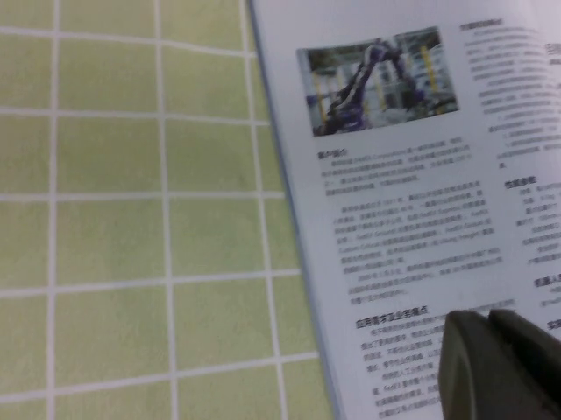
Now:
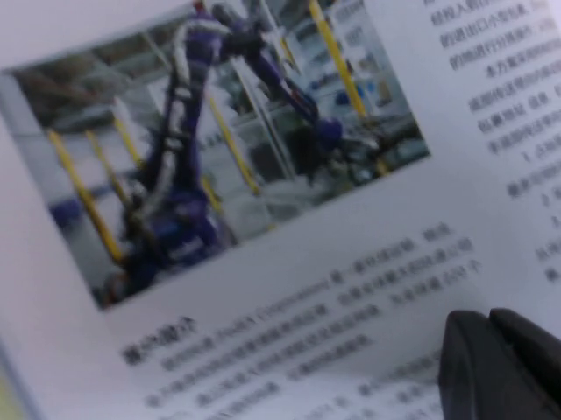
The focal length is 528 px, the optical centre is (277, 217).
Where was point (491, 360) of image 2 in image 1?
on the gripper
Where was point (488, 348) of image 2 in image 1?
on the gripper
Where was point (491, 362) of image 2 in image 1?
on the gripper
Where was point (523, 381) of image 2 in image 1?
on the gripper
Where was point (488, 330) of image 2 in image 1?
on the gripper
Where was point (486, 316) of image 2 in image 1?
on the gripper
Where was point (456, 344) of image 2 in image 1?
on the gripper
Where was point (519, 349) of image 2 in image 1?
on the gripper
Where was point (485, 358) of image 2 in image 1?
on the gripper
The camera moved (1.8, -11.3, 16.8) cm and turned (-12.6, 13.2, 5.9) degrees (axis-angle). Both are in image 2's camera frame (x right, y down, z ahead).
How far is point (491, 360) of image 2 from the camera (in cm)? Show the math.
In image 1: it moves with the camera, so can't triangulate
Depth by eye: about 8.8 cm
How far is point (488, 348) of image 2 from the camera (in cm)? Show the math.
In image 1: it moves with the camera, so can't triangulate
Depth by eye: about 9.2 cm
